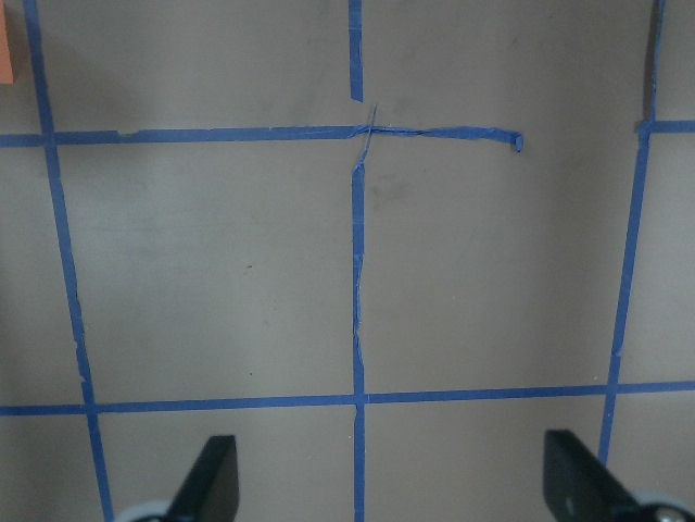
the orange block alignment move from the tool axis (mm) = left: 273, up: 181
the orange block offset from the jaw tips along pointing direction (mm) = 233
